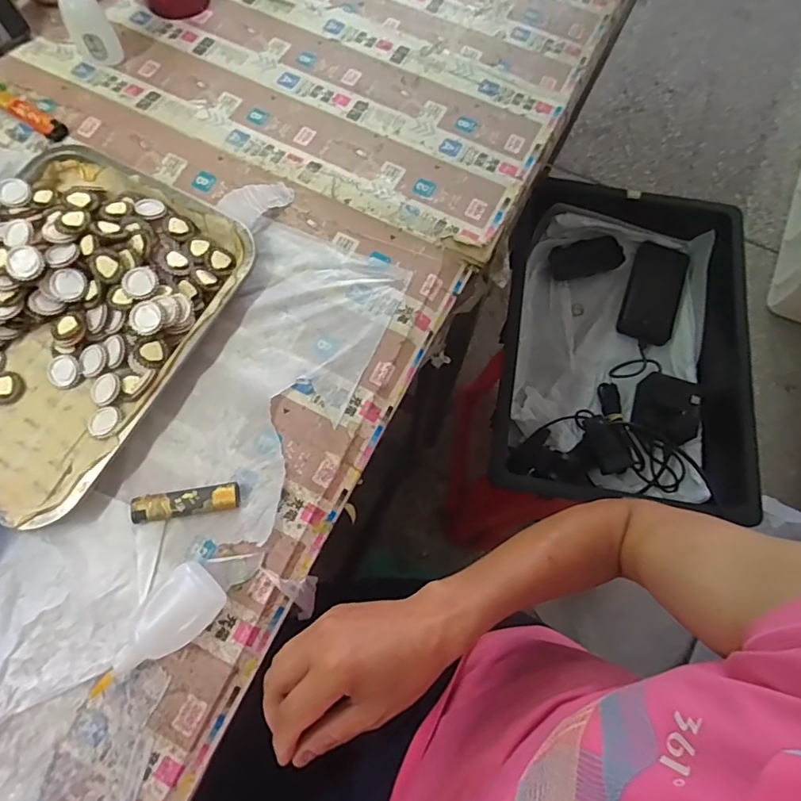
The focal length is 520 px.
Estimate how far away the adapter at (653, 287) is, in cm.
77.2
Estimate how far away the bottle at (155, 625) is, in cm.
36.6
